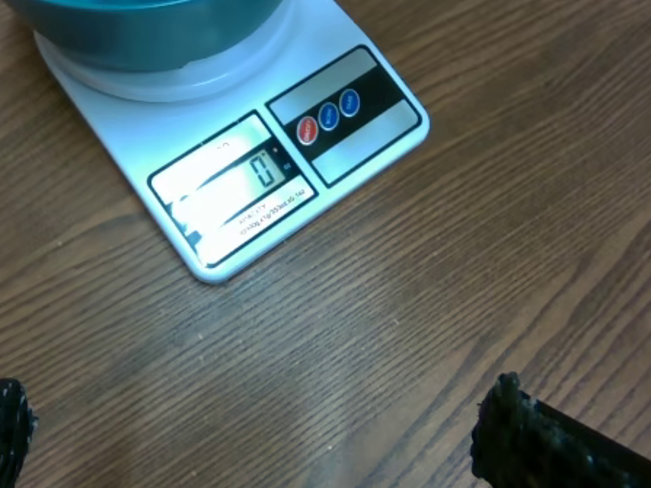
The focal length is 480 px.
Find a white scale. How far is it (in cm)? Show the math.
Pixel: (246, 136)
Edge pixels: (121, 166), (342, 10)
Size in pixels = √((342 − 121)² + (166 − 10)²) = 271 px
True size ≈ 15.0 cm
Distance = focal length × true size / size in pixels = 480 × 15.0 / 271 = 26.6 cm
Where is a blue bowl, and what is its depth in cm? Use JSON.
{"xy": [130, 22], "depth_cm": 17.2}
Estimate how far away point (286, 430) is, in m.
0.222
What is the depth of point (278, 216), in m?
0.236
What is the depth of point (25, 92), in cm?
26.9
